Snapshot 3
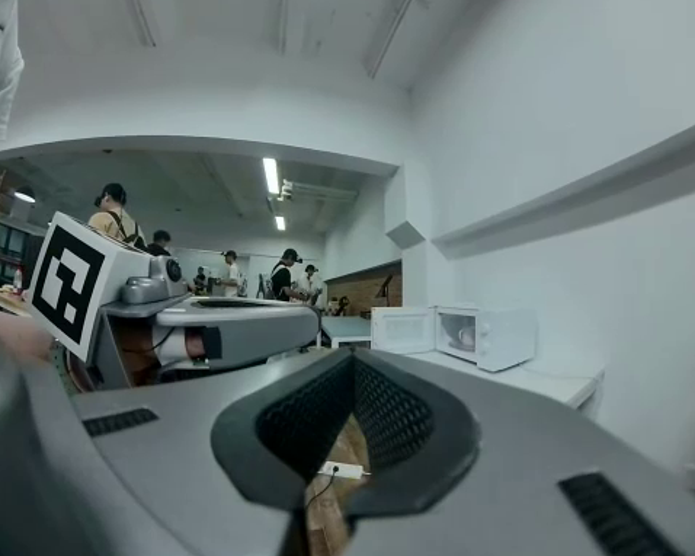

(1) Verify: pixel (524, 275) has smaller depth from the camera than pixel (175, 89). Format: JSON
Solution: {"estimate": true}
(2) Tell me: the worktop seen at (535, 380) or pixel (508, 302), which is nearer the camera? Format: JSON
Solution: {"estimate": "worktop seen at (535, 380)"}
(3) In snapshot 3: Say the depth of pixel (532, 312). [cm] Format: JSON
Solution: {"estimate_cm": 84.4}
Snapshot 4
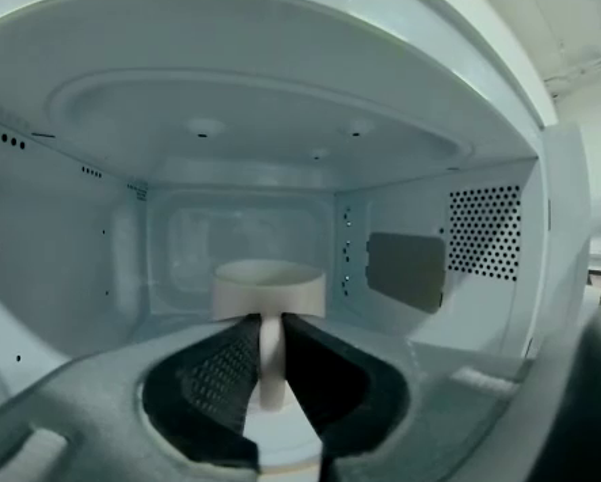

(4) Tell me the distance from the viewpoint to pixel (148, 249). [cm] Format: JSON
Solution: {"estimate_cm": 23.2}
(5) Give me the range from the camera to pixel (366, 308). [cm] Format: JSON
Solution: {"estimate_cm": 26.2}
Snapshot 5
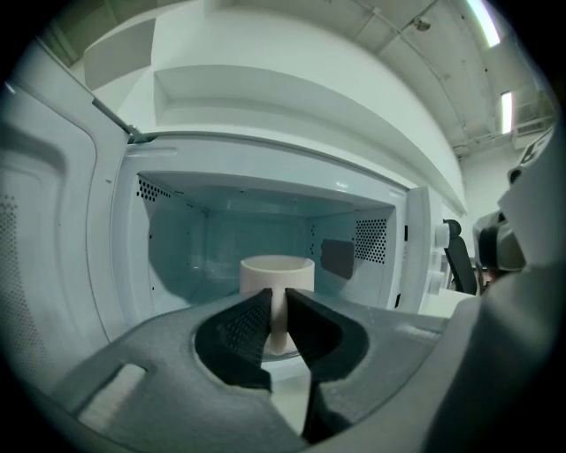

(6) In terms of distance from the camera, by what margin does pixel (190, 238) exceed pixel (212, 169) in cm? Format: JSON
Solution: {"estimate_cm": 16.3}
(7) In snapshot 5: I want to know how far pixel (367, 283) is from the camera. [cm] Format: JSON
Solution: {"estimate_cm": 17.9}
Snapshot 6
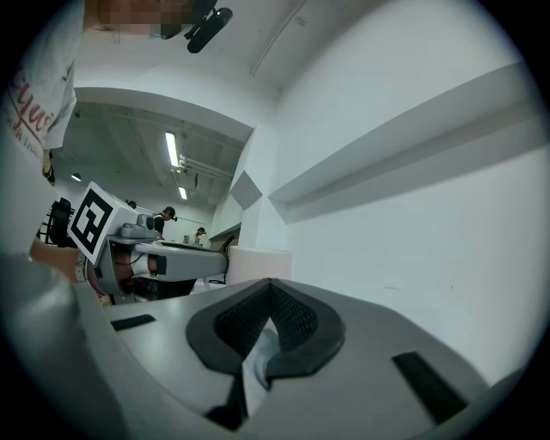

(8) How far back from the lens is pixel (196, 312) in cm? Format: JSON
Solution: {"estimate_cm": 5.0}
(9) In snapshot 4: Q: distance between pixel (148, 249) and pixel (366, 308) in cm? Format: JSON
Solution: {"estimate_cm": 29.9}
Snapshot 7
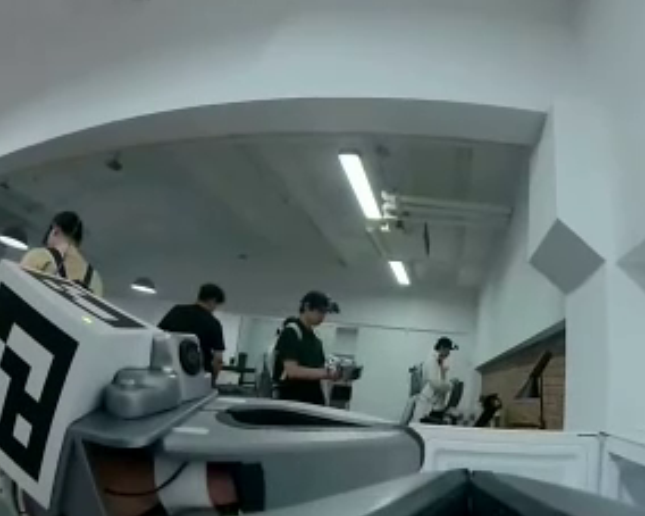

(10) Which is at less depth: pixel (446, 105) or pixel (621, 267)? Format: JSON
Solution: {"estimate": "pixel (621, 267)"}
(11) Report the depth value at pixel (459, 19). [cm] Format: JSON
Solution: {"estimate_cm": 143.5}
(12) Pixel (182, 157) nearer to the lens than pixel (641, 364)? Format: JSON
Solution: {"estimate": false}
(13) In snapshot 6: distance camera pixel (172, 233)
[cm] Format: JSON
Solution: {"estimate_cm": 430.7}
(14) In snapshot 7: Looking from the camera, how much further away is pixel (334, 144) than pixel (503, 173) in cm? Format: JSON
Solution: {"estimate_cm": 74.6}
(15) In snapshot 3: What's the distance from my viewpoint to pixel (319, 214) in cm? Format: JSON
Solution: {"estimate_cm": 527.1}
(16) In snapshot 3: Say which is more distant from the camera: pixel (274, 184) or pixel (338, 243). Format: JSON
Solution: {"estimate": "pixel (338, 243)"}
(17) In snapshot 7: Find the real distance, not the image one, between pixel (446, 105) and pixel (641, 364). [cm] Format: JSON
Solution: {"estimate_cm": 118.9}
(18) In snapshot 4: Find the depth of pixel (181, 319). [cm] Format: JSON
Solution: {"estimate_cm": 24.6}
